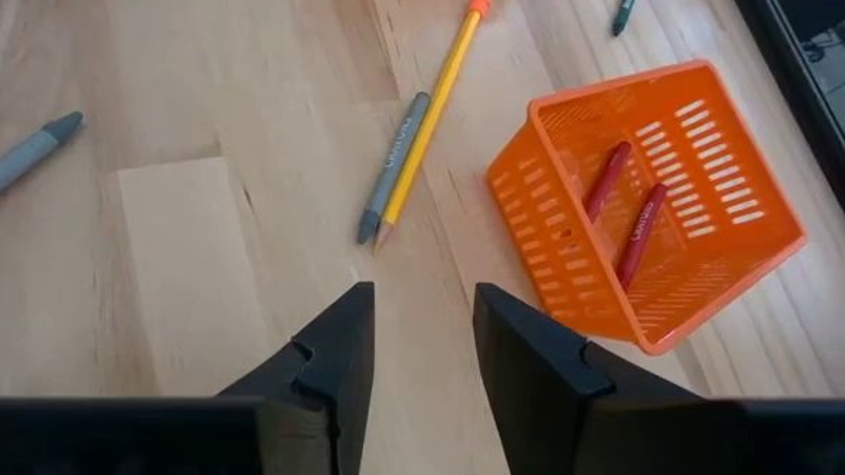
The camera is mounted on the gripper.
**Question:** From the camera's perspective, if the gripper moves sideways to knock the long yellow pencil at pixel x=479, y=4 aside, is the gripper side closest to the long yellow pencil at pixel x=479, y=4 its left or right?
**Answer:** right

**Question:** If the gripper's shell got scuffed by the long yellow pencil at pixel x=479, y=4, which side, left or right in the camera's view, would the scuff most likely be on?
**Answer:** right

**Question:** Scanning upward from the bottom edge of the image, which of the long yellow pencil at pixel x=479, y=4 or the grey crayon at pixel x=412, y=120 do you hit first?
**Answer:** the grey crayon

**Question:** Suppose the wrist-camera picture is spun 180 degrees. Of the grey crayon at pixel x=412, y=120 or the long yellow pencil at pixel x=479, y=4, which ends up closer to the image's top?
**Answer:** the grey crayon

